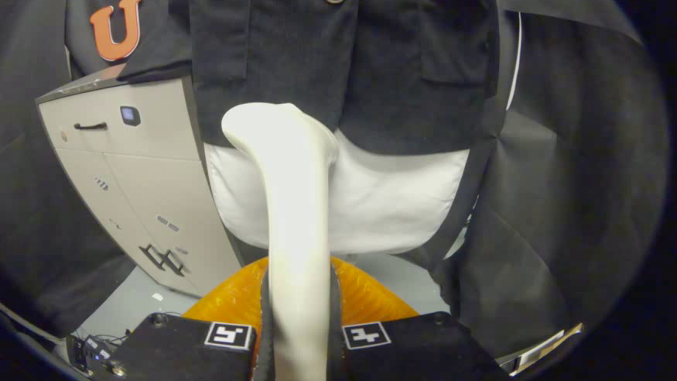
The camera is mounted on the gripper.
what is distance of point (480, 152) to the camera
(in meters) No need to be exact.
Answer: 0.78 meters.
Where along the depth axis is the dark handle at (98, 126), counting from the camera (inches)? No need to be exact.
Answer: The depth is 10 inches.
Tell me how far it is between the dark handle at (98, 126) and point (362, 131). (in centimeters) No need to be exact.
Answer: Around 44 centimeters, point to point.
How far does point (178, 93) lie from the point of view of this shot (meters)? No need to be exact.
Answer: Looks like 0.24 meters.
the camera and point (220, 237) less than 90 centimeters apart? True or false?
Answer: True.
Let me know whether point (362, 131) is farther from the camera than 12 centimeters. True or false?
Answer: True.
